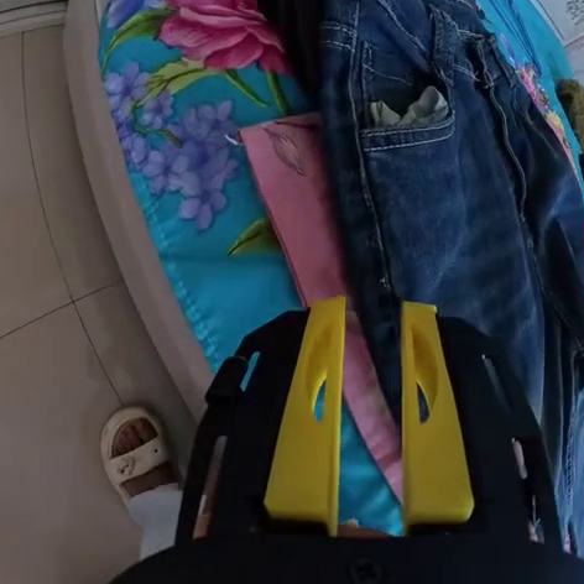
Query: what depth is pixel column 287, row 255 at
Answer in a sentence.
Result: In this image, the depth of pixel column 287, row 255 is roughly 9.3 inches.
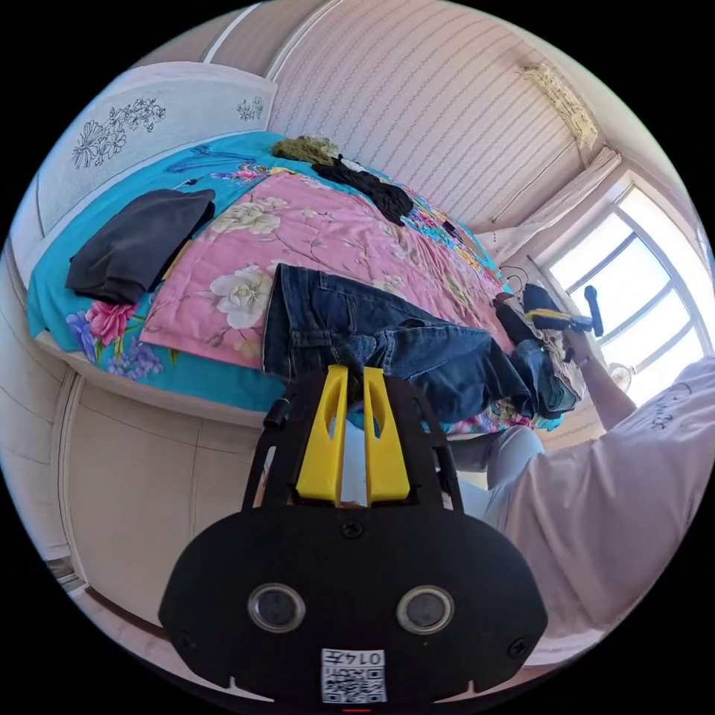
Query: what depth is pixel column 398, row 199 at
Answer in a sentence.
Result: In this image, the depth of pixel column 398, row 199 is roughly 45.4 inches.
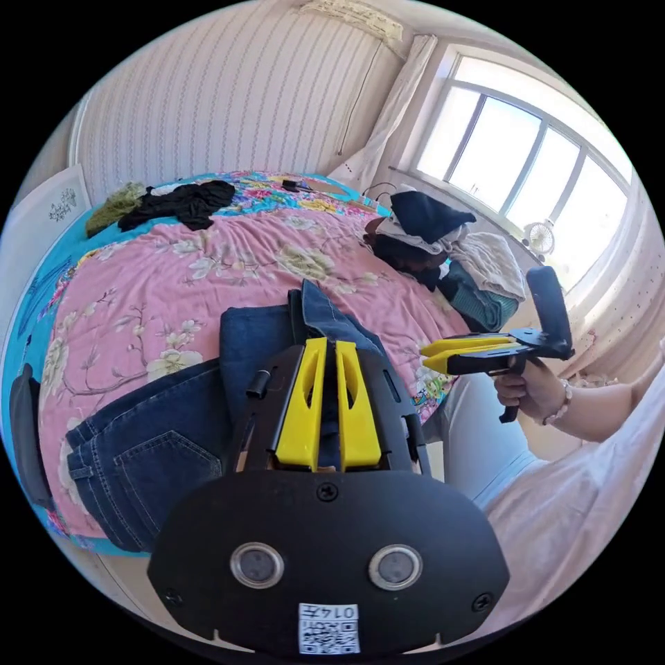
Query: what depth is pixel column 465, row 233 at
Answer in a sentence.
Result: In this image, the depth of pixel column 465, row 233 is roughly 26.3 inches.
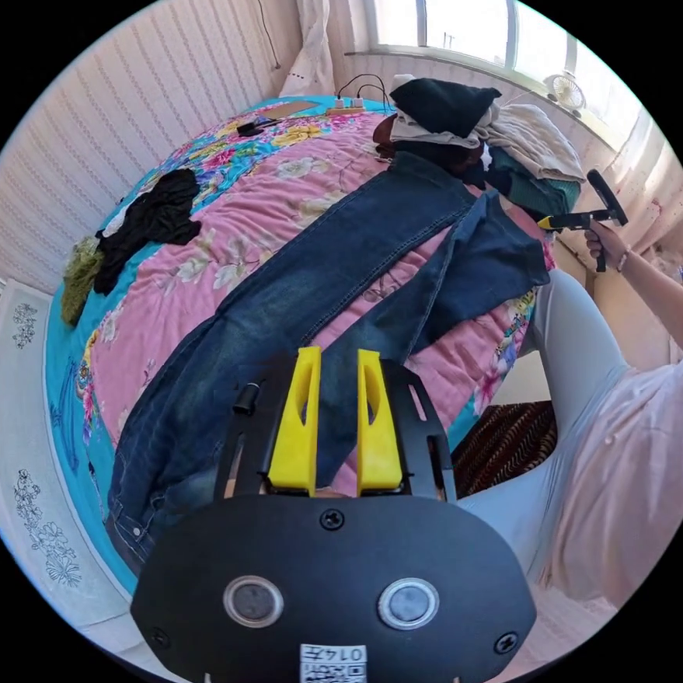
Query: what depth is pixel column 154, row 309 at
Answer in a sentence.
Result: In this image, the depth of pixel column 154, row 309 is roughly 19.5 inches.
